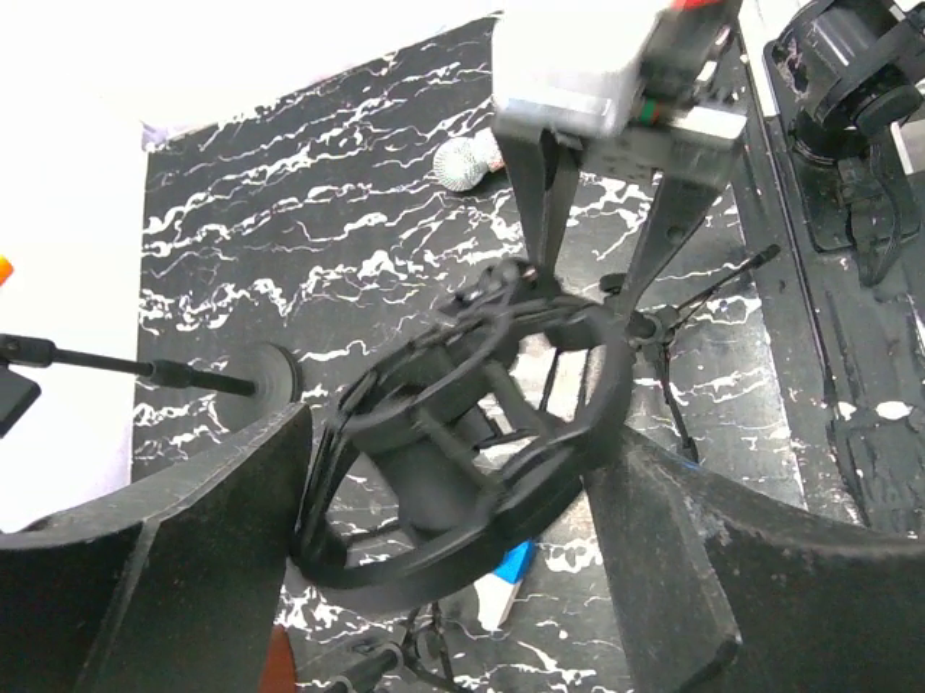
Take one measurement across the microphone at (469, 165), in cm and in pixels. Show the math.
True size ~ 4.6 cm
Endpoints: (456, 138), (478, 182)
Size in pixels = sqrt((478 - 456)**2 + (182 - 138)**2) = 49 px
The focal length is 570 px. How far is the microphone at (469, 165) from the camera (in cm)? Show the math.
Distance from the camera = focal length * true size / size in pixels = 570 * 4.6 / 49 = 53.5 cm
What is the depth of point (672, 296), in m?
0.49
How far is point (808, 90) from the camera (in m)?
0.38
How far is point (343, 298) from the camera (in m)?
0.61
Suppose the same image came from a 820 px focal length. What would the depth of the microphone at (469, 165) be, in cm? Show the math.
Distance from the camera = focal length * true size / size in pixels = 820 * 4.6 / 49 = 77.0 cm
